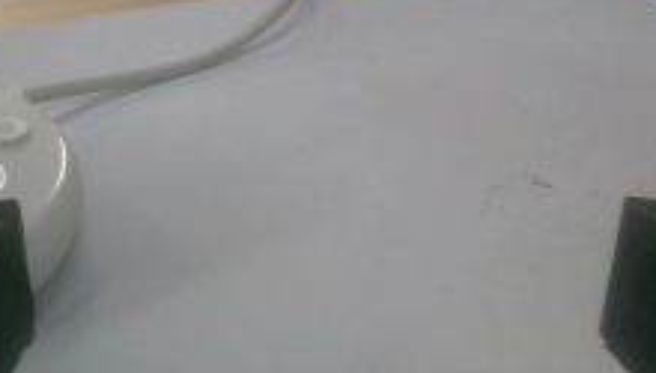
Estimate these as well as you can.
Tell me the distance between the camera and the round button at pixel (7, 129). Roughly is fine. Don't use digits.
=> eight inches
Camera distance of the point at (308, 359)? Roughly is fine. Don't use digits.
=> eight inches
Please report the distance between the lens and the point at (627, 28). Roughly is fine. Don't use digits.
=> eighteen inches
